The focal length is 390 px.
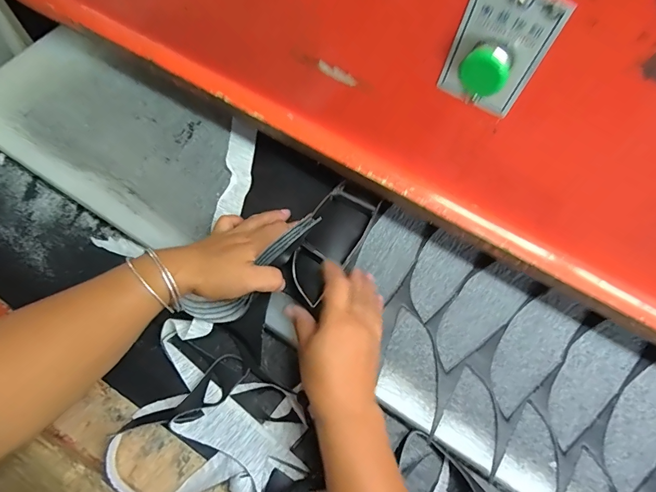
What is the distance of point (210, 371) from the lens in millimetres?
423

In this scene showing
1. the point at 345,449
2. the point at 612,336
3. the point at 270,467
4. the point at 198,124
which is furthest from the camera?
the point at 198,124

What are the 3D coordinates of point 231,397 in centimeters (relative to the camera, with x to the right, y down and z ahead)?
(-10.4, 16.3, 42.5)

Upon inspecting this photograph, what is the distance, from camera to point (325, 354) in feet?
1.15

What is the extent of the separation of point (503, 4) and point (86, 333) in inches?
15.17

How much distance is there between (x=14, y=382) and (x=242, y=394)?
207 mm

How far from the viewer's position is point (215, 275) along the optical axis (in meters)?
0.36

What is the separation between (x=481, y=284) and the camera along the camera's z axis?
0.46 m

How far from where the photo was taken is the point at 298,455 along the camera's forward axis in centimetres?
39.1

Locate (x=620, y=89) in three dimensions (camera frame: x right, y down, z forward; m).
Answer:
(0.192, -0.103, 0.258)

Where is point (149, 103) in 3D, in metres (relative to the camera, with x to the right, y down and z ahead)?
(-0.244, -0.194, 0.537)

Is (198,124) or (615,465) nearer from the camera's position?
(615,465)

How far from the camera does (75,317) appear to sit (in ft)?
1.03

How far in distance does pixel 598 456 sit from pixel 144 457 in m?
0.45

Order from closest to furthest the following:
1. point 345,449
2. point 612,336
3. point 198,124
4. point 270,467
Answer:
1. point 345,449
2. point 270,467
3. point 612,336
4. point 198,124

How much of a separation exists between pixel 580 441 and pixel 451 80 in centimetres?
37.2

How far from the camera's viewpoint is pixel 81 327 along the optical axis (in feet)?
1.04

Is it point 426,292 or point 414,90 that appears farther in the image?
point 426,292

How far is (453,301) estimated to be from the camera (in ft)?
1.47

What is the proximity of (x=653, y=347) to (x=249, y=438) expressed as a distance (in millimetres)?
449

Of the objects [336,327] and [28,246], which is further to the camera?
[28,246]

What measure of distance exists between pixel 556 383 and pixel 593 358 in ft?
0.18

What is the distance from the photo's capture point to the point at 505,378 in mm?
418
